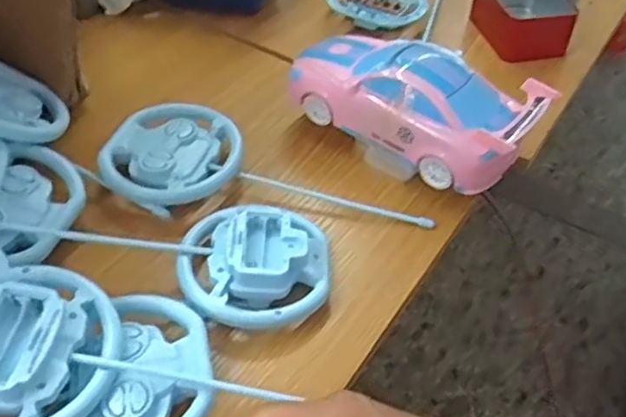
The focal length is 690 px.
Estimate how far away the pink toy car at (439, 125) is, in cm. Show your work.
Edges: (290, 68), (519, 152)
Actual size ≈ 18.6 cm
Size in pixels = √((519 − 290)² + (152 − 68)²) = 244 px
Distance = focal length × actual size / size in pixels = 690 × 18.6 / 244 = 52.6 cm
